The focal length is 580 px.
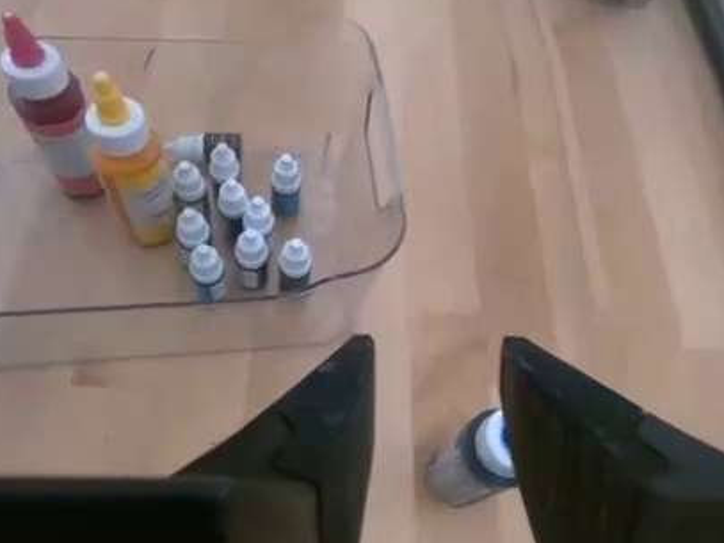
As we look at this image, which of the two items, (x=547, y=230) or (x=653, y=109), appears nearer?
(x=547, y=230)

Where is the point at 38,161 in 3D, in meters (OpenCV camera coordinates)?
(-0.208, -0.071, 0.381)

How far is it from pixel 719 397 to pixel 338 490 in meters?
0.363

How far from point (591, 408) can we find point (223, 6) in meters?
0.481

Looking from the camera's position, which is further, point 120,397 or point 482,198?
point 482,198

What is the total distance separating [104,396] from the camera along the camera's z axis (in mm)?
313

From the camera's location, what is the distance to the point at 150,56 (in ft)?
1.432

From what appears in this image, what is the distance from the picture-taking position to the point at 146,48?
0.440 m

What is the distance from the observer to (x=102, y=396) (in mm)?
313

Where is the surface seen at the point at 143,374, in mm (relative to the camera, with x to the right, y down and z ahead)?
(-119, 57, 321)

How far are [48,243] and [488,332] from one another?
0.271 m

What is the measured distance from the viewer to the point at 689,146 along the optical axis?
17.98 inches

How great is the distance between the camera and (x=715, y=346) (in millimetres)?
367

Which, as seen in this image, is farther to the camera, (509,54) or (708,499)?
(509,54)

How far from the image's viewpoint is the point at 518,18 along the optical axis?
0.510 meters

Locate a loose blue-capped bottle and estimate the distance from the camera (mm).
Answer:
[474, 456], 244 mm

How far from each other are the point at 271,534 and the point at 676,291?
407 millimetres

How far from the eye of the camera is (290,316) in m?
0.304
